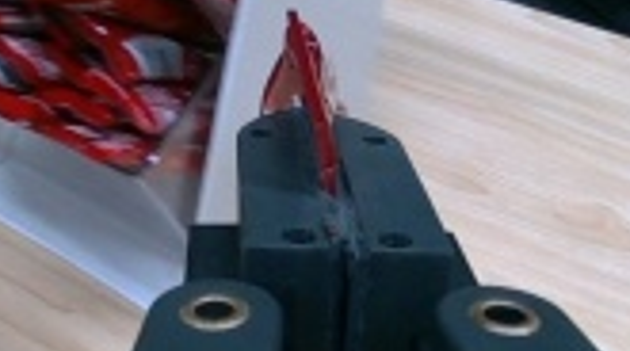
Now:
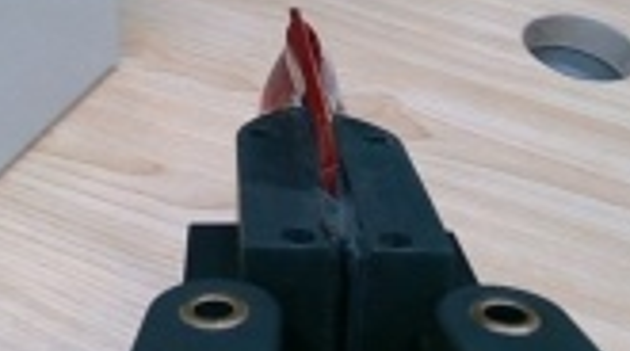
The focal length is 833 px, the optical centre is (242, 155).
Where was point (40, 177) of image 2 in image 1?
hidden
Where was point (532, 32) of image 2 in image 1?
out of view
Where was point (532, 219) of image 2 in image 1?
out of view
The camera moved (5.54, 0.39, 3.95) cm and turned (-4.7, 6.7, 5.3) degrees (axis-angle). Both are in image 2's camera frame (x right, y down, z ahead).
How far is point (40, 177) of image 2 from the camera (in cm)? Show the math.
In image 1: hidden, so can't triangulate
Depth ≈ 28.4 cm
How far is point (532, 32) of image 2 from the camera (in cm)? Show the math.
In image 1: out of view, so can't triangulate
Depth ≈ 37.3 cm
